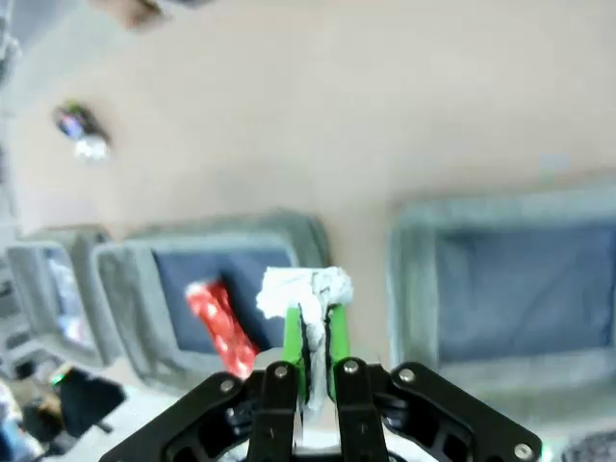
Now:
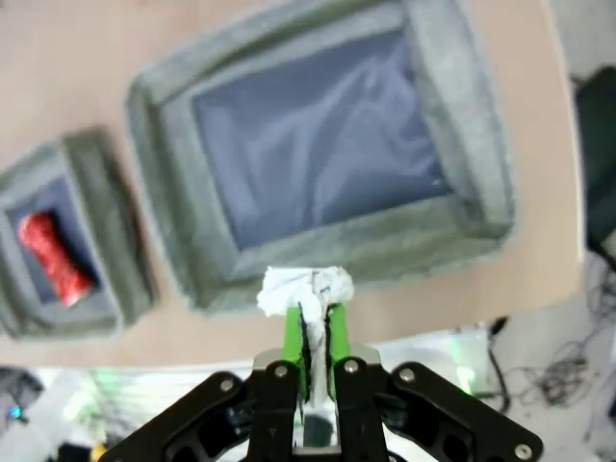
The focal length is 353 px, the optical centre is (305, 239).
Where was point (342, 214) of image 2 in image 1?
[530, 352]
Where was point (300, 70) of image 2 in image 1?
[541, 228]
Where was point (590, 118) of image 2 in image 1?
out of view
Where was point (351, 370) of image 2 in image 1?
on the gripper
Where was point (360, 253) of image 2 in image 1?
[535, 386]
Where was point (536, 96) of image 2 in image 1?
out of view
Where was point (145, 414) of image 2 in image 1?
hidden
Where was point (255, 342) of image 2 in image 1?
hidden
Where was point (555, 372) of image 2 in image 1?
[590, 443]
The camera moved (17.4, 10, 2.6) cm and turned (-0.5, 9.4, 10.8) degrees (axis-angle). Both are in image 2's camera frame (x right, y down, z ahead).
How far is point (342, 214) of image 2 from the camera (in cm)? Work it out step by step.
Match in image 1: (530, 352)
Lens distortion: too large to triangulate
Estimated depth ≈ 32.7 cm
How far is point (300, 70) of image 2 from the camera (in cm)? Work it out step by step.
Match in image 1: (541, 228)
Lens distortion: too large to triangulate
Estimated depth ≈ 29.1 cm
